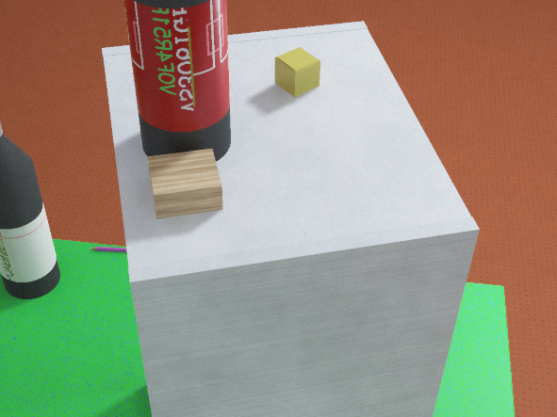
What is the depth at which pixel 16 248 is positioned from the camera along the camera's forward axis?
1.235 metres

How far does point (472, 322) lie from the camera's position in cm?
129.1

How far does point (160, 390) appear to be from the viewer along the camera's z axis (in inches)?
27.47

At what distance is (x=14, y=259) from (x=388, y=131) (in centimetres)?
72.7

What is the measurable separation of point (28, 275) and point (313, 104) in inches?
27.15

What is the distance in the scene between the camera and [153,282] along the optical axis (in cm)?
60.7

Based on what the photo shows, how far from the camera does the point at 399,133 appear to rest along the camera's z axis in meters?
0.732

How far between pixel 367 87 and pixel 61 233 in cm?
192.9

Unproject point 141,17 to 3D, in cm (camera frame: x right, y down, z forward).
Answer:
(-9.8, -13.7, 60.2)

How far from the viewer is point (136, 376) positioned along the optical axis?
47.67 inches

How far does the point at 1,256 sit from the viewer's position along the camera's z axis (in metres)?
1.254

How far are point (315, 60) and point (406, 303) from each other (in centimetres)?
23.6

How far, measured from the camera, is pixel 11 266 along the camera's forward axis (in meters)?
1.263

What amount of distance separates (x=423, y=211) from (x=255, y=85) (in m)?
0.217

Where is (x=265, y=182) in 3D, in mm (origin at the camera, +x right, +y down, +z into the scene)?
(-11, -22, 683)

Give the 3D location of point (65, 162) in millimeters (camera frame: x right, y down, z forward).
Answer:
(-710, -154, 2797)

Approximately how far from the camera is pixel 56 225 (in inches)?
101.53

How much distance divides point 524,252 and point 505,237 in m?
0.078
